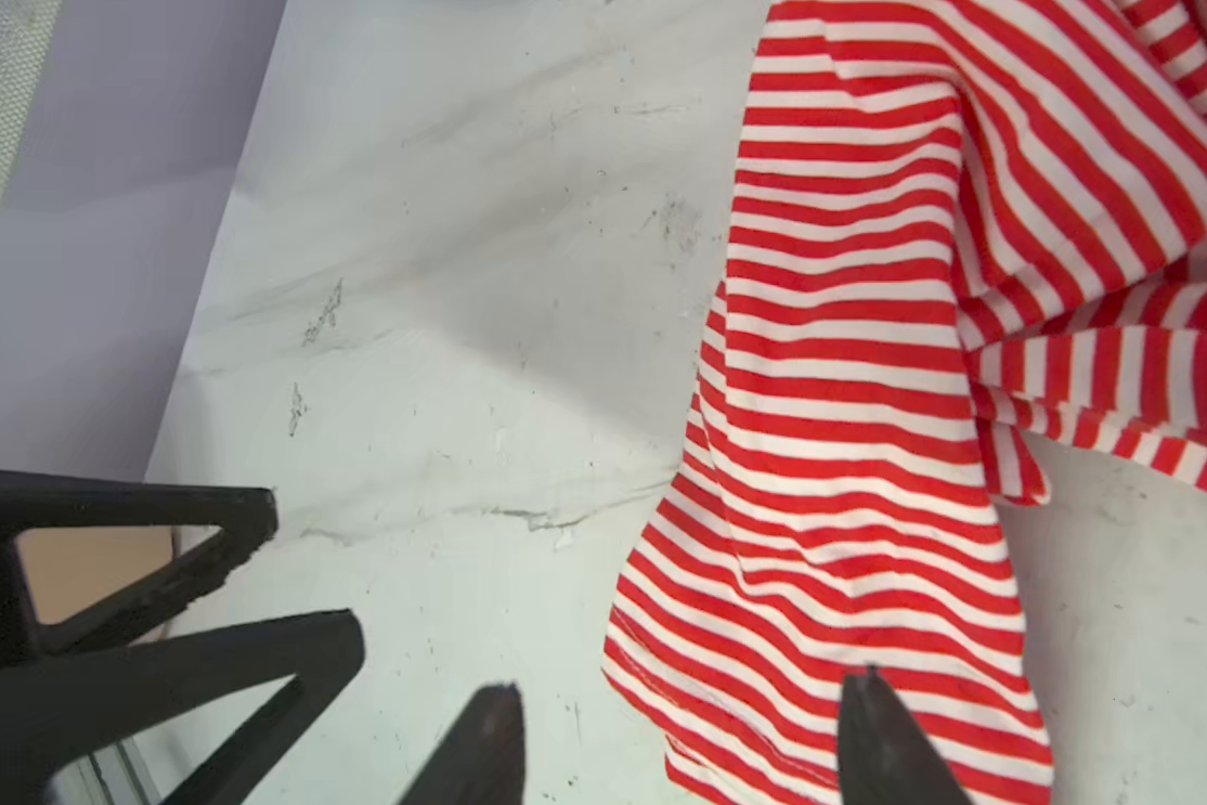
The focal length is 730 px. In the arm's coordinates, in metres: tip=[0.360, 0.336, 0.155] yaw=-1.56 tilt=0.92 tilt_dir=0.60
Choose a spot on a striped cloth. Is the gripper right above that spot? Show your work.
Striped cloth: pixel (1202, 187)
Spot straight below the gripper: (943, 626)
Gap right in the picture ≈ 0.068 m
Gap up in the picture ≈ 0.090 m
Picture right, in the arm's axes = (cos(yaw), sin(yaw)) = (cos(-1.56), sin(-1.56)) = (0.011, -1.000)
Picture up, in the arm's axes = (-sin(yaw), cos(yaw)) = (1.000, 0.011)
Move = gap right * picture right + gap up * picture up = 0.068 * (0.011, -1.000) + 0.090 * (1.000, 0.011) = (0.091, -0.067) m
New position = tip + move = (0.360, 0.336) + (0.091, -0.067) = (0.451, 0.269) m
Length of the move = sqrt(0.091^2 + (-0.067)^2) = 0.113 m
Lined up (within 0.02 m)? 0.113 >= 0.02, so no
